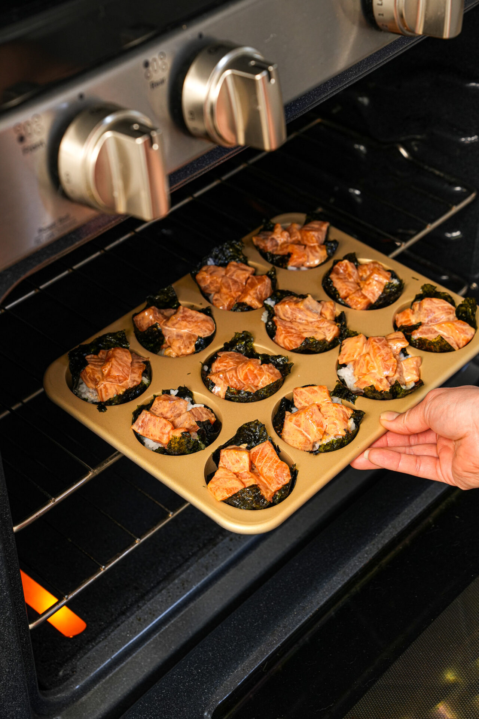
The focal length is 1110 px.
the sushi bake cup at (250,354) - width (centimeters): 6.9
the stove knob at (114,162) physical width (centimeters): 5.9
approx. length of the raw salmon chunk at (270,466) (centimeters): 3.6
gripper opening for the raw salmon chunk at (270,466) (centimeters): 1.9
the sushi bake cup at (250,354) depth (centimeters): 92.4
